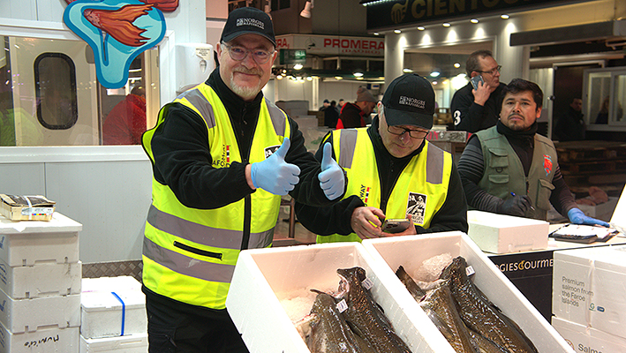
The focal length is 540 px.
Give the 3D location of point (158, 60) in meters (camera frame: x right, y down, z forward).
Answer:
(-1.30, -0.97, 4.52)

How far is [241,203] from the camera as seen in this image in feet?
6.38

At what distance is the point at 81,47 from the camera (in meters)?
4.29

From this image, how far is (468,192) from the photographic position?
3508mm

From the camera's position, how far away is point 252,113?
2068 millimetres

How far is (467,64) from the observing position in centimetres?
480

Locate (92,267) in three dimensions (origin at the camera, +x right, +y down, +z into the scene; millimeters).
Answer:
(-1812, 750, 4422)

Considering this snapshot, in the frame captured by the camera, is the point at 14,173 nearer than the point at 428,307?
No

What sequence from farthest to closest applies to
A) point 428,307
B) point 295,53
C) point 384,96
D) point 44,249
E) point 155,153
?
1. point 295,53
2. point 44,249
3. point 384,96
4. point 155,153
5. point 428,307

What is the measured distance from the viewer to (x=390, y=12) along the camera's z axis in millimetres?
11523

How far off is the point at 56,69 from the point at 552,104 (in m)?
7.82

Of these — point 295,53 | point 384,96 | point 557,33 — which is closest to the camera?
point 384,96

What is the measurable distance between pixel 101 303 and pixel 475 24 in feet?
27.6

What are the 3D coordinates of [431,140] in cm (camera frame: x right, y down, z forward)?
(111, -34, 507)

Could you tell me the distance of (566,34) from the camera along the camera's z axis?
7.42 m

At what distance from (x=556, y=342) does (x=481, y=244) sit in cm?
132

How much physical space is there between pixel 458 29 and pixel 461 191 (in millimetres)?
8657

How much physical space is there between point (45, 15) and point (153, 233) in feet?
9.77

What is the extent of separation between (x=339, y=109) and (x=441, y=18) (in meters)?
8.57

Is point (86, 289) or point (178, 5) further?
point (178, 5)

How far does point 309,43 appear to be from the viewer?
66.1 feet

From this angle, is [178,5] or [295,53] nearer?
[178,5]

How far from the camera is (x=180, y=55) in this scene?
4.49m
